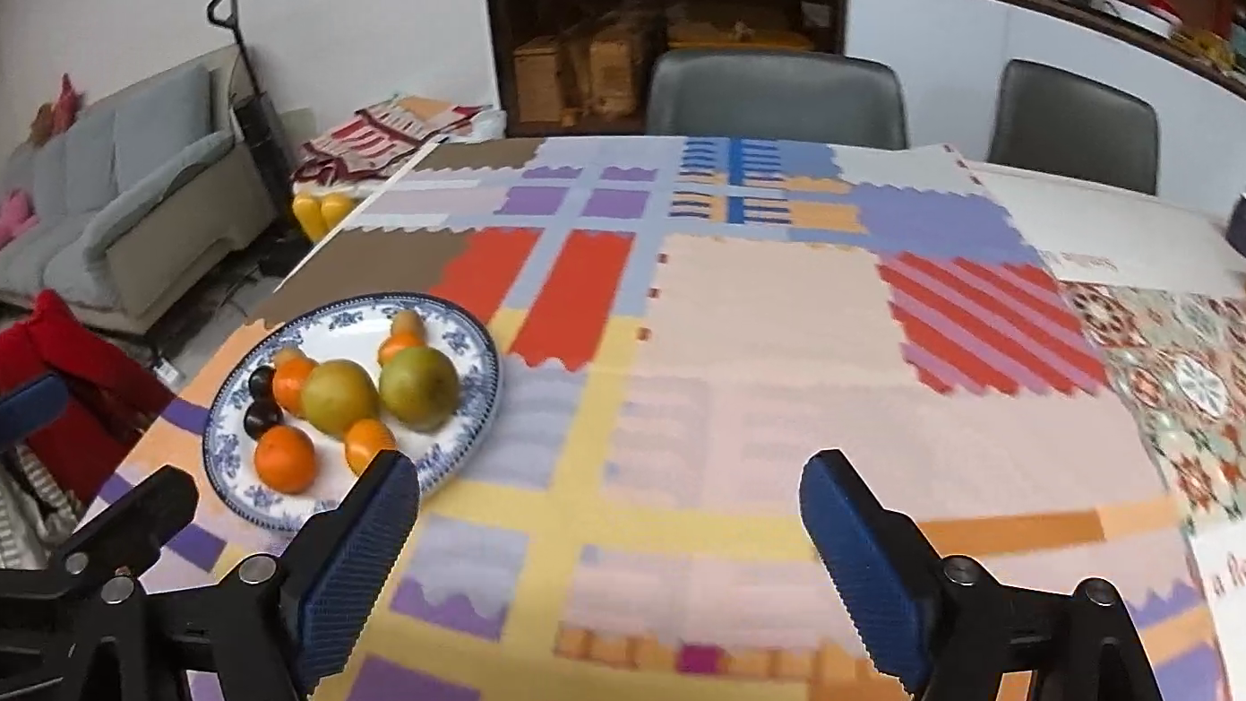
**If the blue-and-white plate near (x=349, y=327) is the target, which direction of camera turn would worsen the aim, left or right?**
Right.

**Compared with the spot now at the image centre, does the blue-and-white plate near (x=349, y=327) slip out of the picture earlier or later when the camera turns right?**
Earlier.

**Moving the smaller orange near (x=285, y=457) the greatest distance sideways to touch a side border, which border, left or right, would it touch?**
Right.

